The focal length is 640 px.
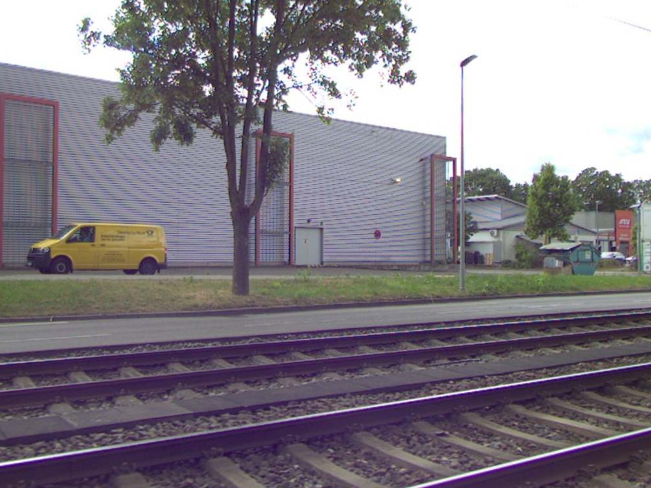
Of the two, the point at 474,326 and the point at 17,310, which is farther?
the point at 17,310

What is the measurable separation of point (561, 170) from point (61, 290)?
6155cm

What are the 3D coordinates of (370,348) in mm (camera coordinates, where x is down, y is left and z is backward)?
(1260, -543, -8230)

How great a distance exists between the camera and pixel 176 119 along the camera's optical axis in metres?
19.5

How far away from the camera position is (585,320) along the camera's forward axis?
13760 millimetres

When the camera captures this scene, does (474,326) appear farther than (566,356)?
Yes

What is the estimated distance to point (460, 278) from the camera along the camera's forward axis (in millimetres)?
25210

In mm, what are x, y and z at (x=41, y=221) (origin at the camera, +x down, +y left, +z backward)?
(-1004, 13110, -27976)

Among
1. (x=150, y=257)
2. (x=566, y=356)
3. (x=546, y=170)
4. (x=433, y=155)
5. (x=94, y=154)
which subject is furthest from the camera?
(x=546, y=170)

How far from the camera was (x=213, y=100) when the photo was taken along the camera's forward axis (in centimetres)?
1804

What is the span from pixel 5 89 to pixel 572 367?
2660 cm

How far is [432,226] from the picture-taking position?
1884 inches

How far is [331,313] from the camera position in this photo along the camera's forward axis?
1578cm

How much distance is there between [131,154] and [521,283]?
62.8 feet

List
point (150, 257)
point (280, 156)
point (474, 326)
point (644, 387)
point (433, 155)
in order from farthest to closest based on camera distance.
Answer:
point (433, 155) → point (150, 257) → point (280, 156) → point (474, 326) → point (644, 387)

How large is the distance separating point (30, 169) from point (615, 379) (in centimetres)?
2694

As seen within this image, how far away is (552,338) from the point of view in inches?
419

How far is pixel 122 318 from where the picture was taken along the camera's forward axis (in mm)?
14099

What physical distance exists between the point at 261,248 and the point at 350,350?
28089mm

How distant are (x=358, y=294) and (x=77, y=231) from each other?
11202mm

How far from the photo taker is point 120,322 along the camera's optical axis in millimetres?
13134

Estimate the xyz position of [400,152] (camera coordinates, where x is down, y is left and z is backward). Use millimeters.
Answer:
(-6081, -5031, -45604)

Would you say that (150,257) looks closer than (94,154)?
Yes
